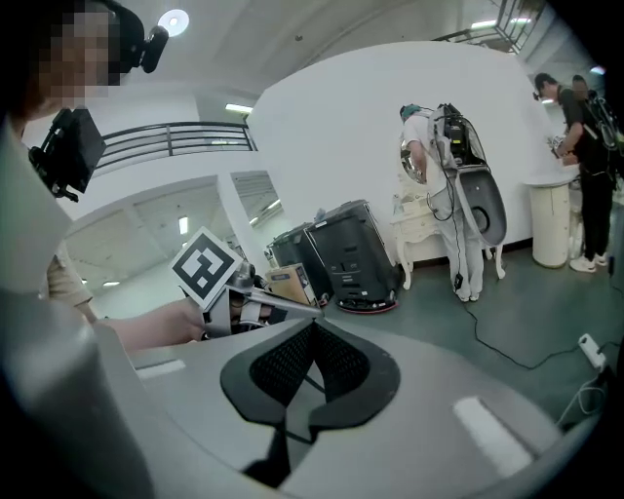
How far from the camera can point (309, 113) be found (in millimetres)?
1711

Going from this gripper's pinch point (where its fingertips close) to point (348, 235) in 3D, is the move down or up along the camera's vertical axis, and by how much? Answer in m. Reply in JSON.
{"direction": "up", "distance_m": 0.164}

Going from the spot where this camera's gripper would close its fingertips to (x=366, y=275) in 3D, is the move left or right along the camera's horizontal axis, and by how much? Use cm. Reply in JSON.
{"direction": "right", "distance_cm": 49.1}

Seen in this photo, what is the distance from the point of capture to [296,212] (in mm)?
2420

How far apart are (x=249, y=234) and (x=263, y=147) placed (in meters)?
1.70

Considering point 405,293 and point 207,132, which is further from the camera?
point 207,132

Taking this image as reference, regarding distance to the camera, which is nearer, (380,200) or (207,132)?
(380,200)

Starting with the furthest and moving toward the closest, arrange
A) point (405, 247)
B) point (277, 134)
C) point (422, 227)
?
point (277, 134) → point (405, 247) → point (422, 227)

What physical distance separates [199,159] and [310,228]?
216.0 cm

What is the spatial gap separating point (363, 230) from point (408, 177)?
2.934ft

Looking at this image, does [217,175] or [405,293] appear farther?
[217,175]

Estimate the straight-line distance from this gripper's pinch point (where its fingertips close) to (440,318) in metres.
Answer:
1.39

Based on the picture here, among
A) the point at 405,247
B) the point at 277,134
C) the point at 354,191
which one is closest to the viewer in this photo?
the point at 405,247

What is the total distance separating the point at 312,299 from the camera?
1717mm

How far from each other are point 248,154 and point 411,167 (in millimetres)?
2676

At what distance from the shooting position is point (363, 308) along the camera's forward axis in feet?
4.59

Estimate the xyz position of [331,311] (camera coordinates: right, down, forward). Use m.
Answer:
(0.199, 0.764, 1.674)

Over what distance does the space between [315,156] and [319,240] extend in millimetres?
1317

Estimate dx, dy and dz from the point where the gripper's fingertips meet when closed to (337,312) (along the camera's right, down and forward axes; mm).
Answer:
(277, 694, 1497)

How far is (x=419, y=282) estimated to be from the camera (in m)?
1.43

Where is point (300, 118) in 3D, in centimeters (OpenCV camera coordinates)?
(-20.8, -197.6, 181.2)

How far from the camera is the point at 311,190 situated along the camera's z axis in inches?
84.59

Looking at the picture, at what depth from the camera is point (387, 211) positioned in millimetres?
1661

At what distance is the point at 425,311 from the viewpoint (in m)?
1.04

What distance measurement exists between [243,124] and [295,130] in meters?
1.49

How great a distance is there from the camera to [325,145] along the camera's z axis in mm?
1791

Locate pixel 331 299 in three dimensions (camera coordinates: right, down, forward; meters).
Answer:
(0.234, 0.696, 1.894)
